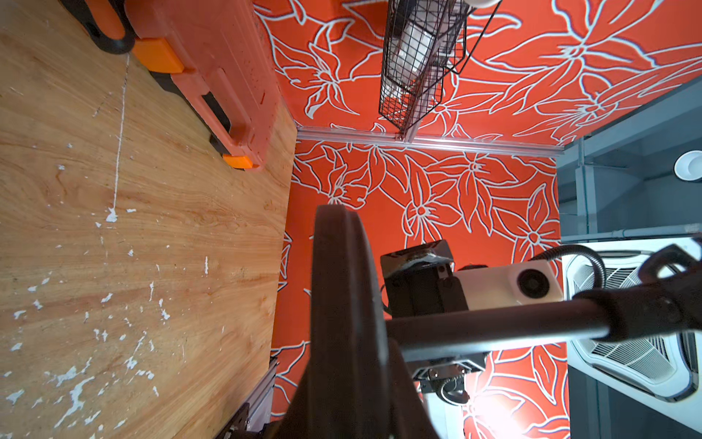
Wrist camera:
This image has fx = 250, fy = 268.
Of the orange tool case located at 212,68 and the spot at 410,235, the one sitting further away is the spot at 410,235.
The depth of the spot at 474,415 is seventy-six centimetres.
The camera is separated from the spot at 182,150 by thirty-three centimetres.
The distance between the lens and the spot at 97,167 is twenty-three centimetres.
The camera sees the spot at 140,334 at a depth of twenty-nine centimetres.
